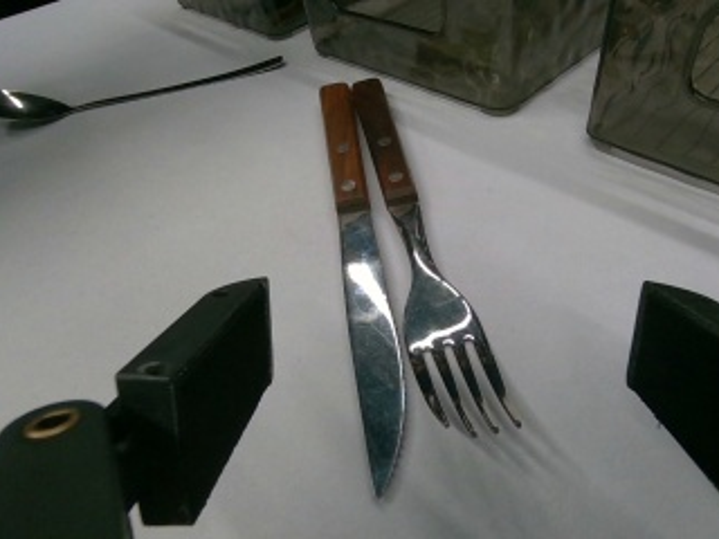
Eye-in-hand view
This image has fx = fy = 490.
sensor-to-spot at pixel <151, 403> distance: 6.4 centimeters
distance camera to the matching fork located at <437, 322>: 15.2 centimeters
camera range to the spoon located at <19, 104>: 30.6 centimeters
